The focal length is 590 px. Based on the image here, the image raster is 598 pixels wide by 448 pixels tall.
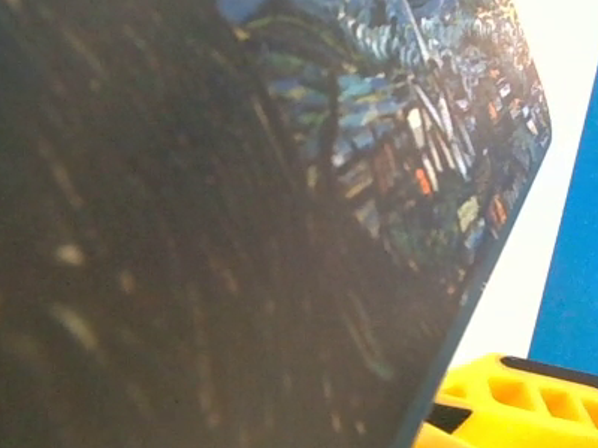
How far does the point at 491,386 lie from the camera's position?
0.149m

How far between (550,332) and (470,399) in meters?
0.517

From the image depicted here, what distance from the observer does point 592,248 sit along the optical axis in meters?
0.585

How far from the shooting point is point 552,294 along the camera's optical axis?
603 mm

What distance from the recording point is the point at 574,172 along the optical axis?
23.07 inches

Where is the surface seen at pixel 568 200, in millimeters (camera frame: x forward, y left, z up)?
(590, -262, 23)

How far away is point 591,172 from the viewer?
580 mm

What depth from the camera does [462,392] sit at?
142 millimetres

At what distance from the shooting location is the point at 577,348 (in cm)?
59.9

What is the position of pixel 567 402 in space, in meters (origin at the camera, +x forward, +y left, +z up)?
(0.149, -0.065, -0.043)

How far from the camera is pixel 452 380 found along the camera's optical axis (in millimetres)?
145

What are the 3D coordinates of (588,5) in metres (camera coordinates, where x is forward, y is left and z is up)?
(0.569, -0.276, 0.210)

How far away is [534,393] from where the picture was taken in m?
0.148
